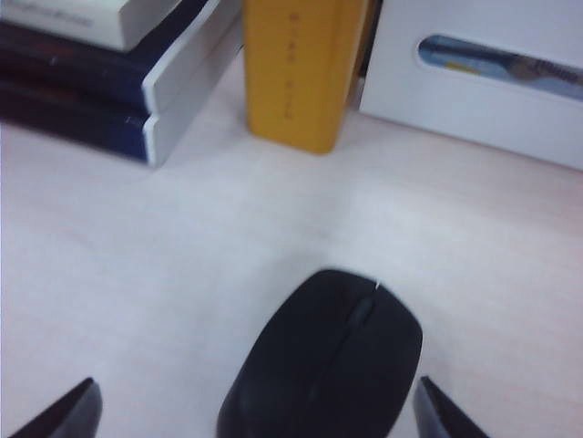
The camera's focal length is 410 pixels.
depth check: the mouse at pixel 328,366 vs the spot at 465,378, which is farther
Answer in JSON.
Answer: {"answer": "spot at 465,378"}
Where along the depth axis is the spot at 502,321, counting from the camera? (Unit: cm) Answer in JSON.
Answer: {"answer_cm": 20.4}
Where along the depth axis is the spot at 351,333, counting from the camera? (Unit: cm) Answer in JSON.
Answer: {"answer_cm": 16.8}
